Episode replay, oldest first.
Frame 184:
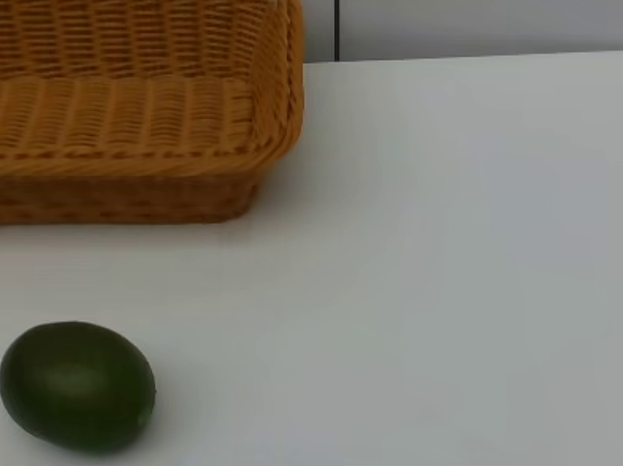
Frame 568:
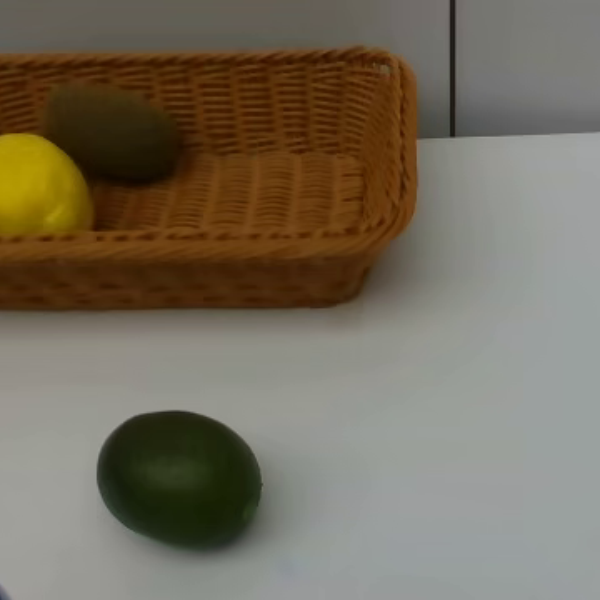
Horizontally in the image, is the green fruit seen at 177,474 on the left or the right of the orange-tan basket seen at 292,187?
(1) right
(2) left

(2) left

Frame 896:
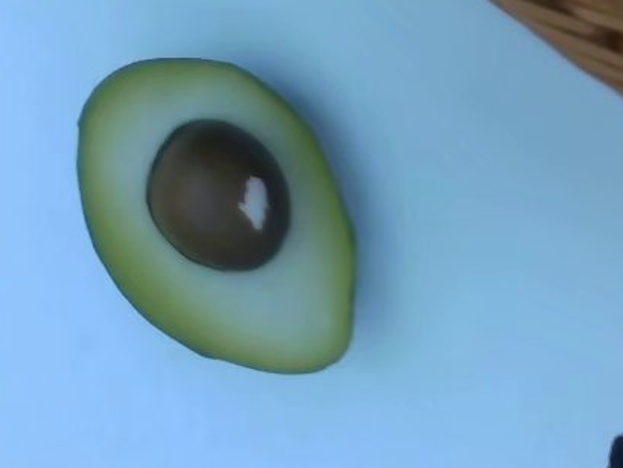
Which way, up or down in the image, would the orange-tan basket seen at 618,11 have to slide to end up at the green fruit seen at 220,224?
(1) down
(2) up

(1) down

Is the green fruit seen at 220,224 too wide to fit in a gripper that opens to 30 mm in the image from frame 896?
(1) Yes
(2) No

(1) Yes

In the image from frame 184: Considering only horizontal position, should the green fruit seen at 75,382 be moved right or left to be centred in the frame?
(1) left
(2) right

(2) right

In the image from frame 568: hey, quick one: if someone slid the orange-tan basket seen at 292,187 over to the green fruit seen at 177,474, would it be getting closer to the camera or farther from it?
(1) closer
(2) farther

(1) closer

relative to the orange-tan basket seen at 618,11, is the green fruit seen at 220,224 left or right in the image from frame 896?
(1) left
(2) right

(1) left

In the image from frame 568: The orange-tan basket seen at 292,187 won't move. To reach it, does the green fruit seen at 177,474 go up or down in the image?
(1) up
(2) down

(1) up

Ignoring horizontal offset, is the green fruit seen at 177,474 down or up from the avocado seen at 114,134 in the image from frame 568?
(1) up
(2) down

(2) down

